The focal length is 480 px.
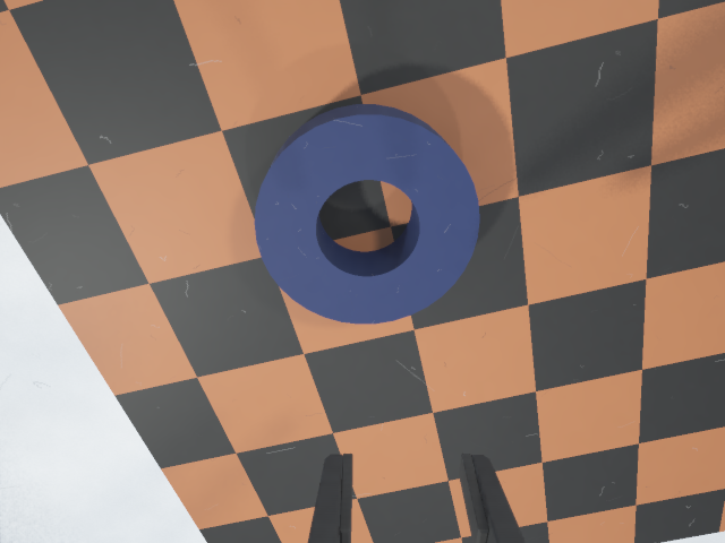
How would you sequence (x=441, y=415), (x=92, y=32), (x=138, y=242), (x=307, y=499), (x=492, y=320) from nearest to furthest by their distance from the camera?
(x=92, y=32)
(x=138, y=242)
(x=492, y=320)
(x=441, y=415)
(x=307, y=499)

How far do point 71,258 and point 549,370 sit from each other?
18.9 cm

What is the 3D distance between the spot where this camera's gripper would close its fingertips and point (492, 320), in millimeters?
90

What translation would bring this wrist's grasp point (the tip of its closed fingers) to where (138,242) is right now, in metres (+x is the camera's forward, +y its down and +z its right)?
(0.055, -0.055, -0.088)

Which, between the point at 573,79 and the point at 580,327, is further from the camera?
the point at 580,327

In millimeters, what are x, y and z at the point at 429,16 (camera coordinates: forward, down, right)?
(138, -73, 19)

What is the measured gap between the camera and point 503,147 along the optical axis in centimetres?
15.7

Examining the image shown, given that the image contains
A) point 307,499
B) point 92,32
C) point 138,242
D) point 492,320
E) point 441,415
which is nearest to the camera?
point 92,32

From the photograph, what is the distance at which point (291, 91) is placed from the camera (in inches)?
5.75

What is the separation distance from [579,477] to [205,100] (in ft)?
0.761

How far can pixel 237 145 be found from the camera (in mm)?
153

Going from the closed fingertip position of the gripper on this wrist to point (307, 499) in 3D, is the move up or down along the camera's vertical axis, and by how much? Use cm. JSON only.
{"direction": "down", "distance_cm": 6.5}

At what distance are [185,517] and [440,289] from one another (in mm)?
178

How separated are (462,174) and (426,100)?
0.028m

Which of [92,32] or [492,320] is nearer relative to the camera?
[92,32]

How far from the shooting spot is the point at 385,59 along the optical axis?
0.143m

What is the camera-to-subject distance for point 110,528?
23.7 cm

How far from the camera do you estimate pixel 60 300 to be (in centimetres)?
17.6

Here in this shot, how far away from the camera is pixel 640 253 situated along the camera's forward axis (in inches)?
6.97

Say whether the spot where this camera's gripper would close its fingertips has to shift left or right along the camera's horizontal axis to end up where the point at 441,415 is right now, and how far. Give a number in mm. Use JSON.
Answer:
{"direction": "right", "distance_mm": 24}

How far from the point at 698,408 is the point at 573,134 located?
0.478 ft

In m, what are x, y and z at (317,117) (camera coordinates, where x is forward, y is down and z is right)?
(0.147, -0.047, -0.014)

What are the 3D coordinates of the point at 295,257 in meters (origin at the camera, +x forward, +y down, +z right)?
(0.151, -0.004, -0.021)

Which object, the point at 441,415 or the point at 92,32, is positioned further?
the point at 441,415

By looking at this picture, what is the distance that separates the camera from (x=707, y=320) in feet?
0.631

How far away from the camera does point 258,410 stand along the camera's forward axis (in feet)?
0.670

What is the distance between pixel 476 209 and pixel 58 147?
5.18 inches
